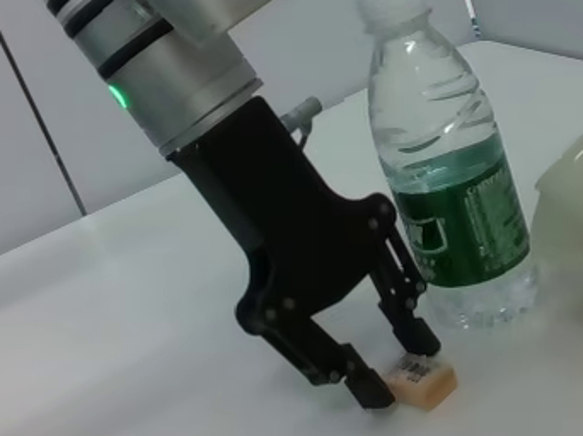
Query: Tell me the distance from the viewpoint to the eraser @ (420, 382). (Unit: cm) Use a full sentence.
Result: Relative to the camera, the eraser @ (420, 382) sits at a depth of 47.0 cm.
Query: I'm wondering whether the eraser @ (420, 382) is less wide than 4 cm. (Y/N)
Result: Y
